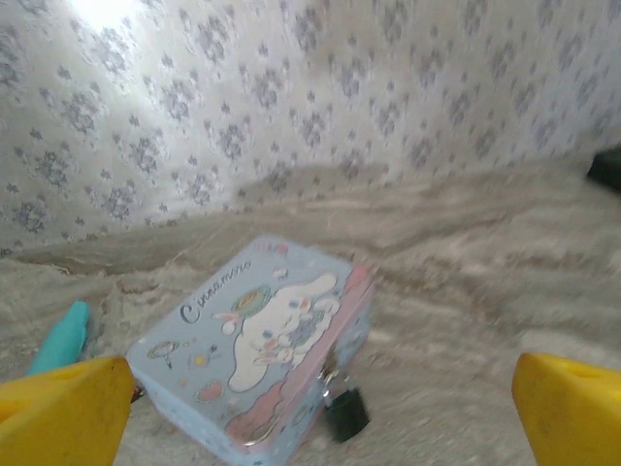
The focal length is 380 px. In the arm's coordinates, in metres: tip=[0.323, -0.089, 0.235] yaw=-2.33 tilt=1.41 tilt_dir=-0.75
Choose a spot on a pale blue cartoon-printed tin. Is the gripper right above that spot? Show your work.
Pale blue cartoon-printed tin: at (258, 341)
Going straight down, the gripper lands: below the picture
Error right in the picture ~ -0.052 m
Error up in the picture ~ 0.130 m
Picture right, in the arm's axes = (cos(yaw), sin(yaw)) = (cos(-2.33), sin(-2.33)) = (-0.688, -0.725)
Picture up, in the arm's axes = (-sin(yaw), cos(yaw)) = (0.725, -0.688)
Move = error right * picture right + error up * picture up = -0.052 * (-0.688, -0.725) + 0.130 * (0.725, -0.688) = (0.130, -0.052) m
Target = tip + move = (0.323, -0.089) + (0.130, -0.052) = (0.453, -0.141) m
Distance to move = sqrt(0.130**2 + (-0.052)**2) = 0.140 m
Lined up (within 0.02 m)? 0.140 >= 0.02, so no
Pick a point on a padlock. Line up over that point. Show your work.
Padlock: at (345, 413)
Going straight down, the gripper lands: below the picture
Error right in the picture ~ 0.011 m
Error up in the picture ~ 0.104 m
Picture right, in the arm's axes = (cos(yaw), sin(yaw)) = (cos(-2.33), sin(-2.33)) = (-0.688, -0.725)
Picture up, in the arm's axes = (-sin(yaw), cos(yaw)) = (0.725, -0.688)
Move = error right * picture right + error up * picture up = 0.011 * (-0.688, -0.725) + 0.104 * (0.725, -0.688) = (0.068, -0.080) m
Target = tip + move = (0.323, -0.089) + (0.068, -0.080) = (0.391, -0.169) m
Distance to move = sqrt(0.068**2 + (-0.080)**2) = 0.105 m
Lined up to begin with (within 0.02 m)? 0.105 >= 0.02, so no
